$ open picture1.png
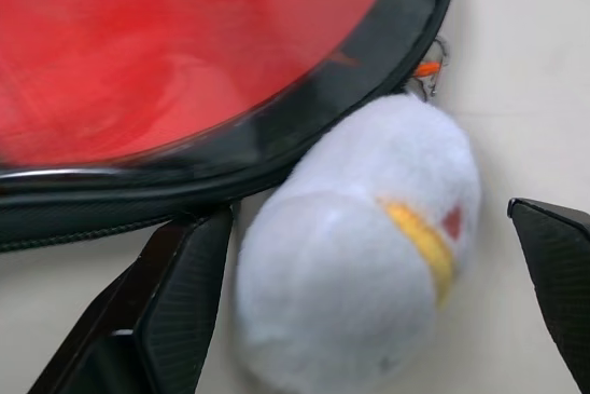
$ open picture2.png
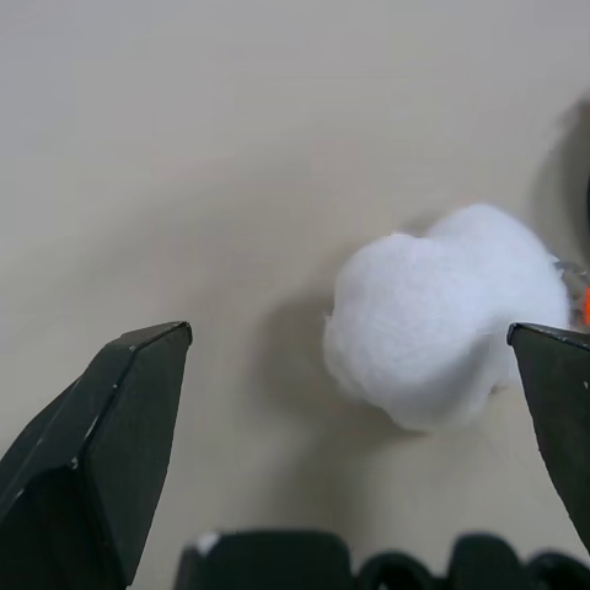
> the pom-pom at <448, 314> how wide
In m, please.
It measures about 0.064 m.
